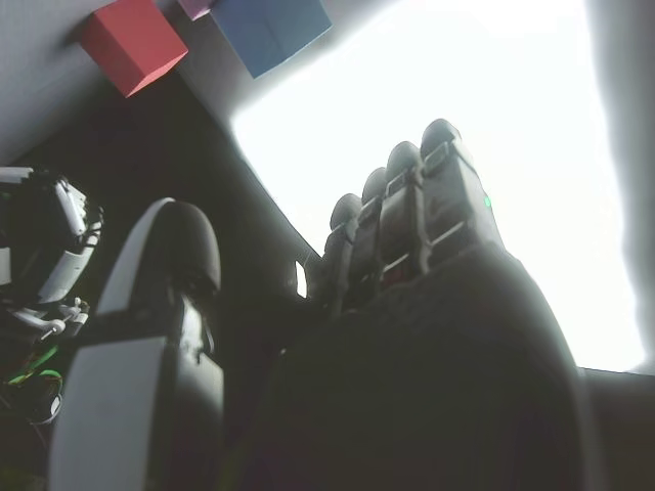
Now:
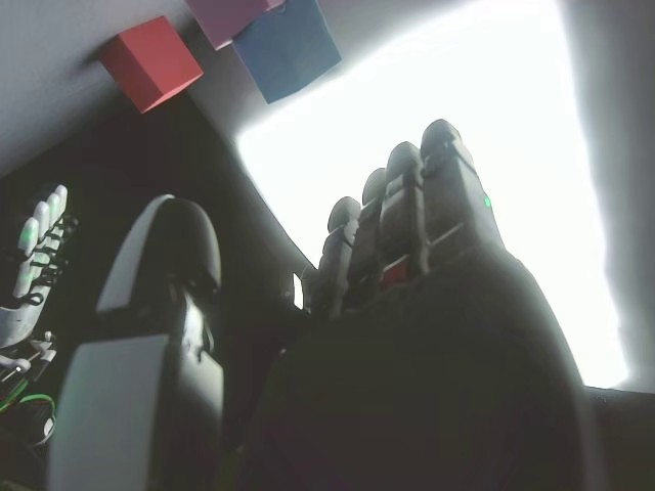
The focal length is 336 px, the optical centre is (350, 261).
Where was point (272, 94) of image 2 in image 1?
[257, 67]
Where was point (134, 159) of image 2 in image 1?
[130, 148]
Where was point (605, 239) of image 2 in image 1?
[623, 217]
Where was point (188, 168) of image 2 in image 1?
[185, 156]
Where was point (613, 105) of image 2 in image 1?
[634, 70]
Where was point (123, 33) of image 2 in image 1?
[99, 10]
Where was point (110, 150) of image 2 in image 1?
[104, 140]
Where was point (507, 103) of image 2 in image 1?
[516, 72]
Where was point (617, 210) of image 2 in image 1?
[637, 185]
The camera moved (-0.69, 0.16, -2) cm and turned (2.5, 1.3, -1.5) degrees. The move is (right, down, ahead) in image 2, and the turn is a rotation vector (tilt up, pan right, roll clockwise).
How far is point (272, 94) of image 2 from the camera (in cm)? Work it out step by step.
Same point in image 1: (257, 67)
Lens distortion: small
Without the rotation = (257, 67) rotated by (-2.5, -1.3, 1.5) degrees = (256, 83)
Shift in x = 256 - 272 = -16 px
Pixels from centre = 256 - 350 = -94 px
Depth = (focal length × move right - pixels from centre × move ahead) / shift = (336 × (-0.69) - (-94) × (-2)) / (-16) = (-231.84 - 188) / (-16) = -419.84 / (-16) = 26.2 cm
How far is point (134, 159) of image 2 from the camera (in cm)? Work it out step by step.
Same point in image 1: (130, 148)
Lens distortion: small
Without the rotation = (130, 148) rotated by (-2.5, -1.3, 1.5) degrees = (125, 157)
Shift in x = 125 - 134 = -9 px, too small to triangulate
Depth ≈ 72.3 cm
